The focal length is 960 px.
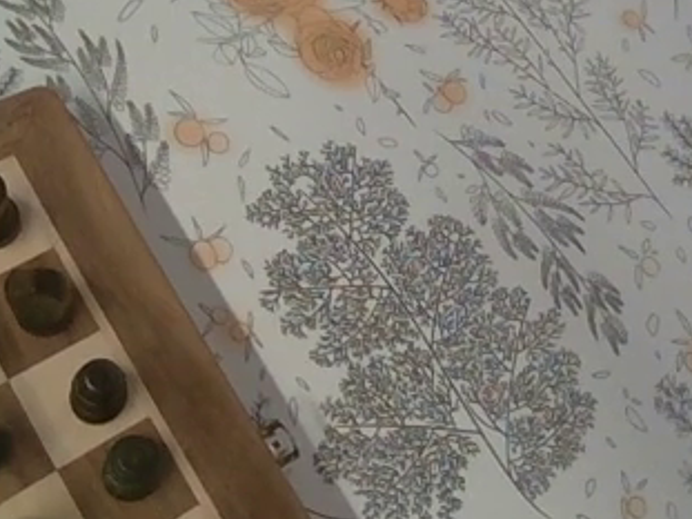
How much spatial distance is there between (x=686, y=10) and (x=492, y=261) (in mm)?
163

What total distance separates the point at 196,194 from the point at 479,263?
10.9cm

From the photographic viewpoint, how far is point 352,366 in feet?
1.131

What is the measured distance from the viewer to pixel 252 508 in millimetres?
301

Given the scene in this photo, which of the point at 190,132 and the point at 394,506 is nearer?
the point at 394,506

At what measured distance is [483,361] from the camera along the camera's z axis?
35.5 cm

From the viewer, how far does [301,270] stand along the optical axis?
0.351m

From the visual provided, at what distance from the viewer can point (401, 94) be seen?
380 millimetres

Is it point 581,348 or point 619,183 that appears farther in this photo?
point 619,183

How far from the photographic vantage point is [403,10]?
0.391 metres

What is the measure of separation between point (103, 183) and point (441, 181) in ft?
0.421

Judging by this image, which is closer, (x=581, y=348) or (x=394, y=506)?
(x=394, y=506)

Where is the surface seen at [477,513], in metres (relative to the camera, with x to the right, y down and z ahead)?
(0.047, 0.088, 0.339)

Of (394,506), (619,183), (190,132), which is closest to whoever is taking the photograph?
(394,506)

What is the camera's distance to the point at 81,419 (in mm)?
298

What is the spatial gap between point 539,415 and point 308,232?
10.8 centimetres

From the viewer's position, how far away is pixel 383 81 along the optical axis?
0.380 meters

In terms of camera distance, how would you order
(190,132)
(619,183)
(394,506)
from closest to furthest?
(394,506) < (190,132) < (619,183)

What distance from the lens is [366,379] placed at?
1.130ft

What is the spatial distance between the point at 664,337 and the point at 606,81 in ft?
0.369

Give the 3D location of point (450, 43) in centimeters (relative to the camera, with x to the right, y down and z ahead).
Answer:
(4.4, -9.0, 39.1)

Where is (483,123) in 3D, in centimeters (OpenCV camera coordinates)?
(5.7, -5.6, 38.4)

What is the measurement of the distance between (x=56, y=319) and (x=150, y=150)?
0.261ft
